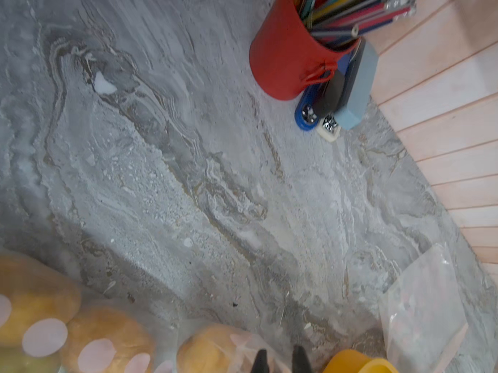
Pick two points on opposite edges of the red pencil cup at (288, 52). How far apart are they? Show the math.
Actual size ≈ 9.8 cm
Endpoints: (258, 31), (327, 80)
Size in pixels = √((327 − 258)² + (80 − 31)²) = 85 px
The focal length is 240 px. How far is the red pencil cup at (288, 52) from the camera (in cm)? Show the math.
Depth = focal length × actual size ÷ size in pixels = 240 × 9.8 ÷ 85 = 27.7 cm
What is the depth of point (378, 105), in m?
0.440
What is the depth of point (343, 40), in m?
0.259
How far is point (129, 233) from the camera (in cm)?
26.6
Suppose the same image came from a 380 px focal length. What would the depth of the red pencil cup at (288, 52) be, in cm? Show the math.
Depth = focal length × actual size ÷ size in pixels = 380 × 9.8 ÷ 85 = 43.8 cm
